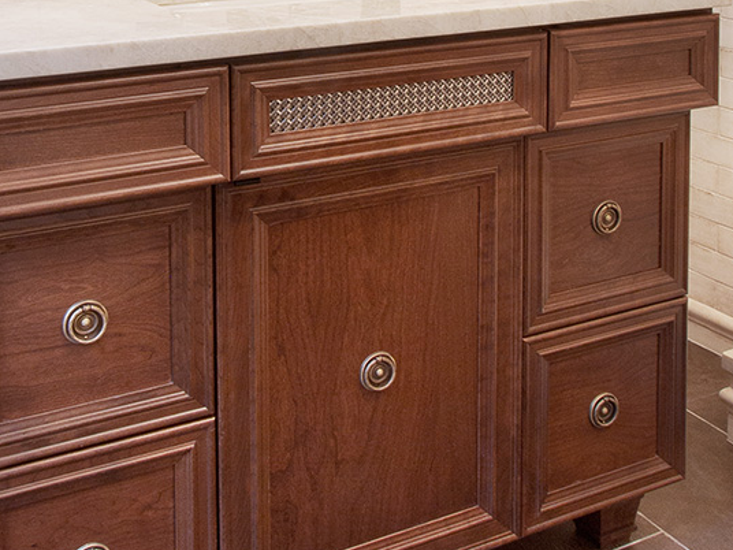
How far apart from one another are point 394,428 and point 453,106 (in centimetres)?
51

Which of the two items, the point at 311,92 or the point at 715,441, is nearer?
the point at 311,92

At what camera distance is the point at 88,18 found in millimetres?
1706

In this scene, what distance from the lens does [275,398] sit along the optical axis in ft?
5.85

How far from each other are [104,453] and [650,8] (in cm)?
108

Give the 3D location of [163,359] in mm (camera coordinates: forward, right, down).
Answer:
(1678, -282, 117)

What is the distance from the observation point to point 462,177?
1.88 m

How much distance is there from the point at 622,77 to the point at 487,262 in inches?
14.5

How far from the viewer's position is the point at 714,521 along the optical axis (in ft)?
7.92

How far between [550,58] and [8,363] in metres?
0.93

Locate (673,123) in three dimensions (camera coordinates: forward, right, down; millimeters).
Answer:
(2086, 512, -252)

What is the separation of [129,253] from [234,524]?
450 millimetres

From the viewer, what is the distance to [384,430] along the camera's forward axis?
75.2 inches

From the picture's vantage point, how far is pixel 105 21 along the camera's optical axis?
168 cm

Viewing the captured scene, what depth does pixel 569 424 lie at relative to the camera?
2.12m

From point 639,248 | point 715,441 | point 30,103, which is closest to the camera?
point 30,103

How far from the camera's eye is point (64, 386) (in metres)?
1.61

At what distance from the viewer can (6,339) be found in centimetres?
155

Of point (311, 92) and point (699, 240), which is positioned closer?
point (311, 92)

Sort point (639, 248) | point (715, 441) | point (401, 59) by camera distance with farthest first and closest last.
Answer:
point (715, 441) > point (639, 248) > point (401, 59)

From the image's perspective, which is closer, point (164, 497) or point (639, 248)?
point (164, 497)

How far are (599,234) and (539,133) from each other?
237 mm

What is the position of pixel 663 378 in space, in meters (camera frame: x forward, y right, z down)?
(2.22, 0.53, 0.19)
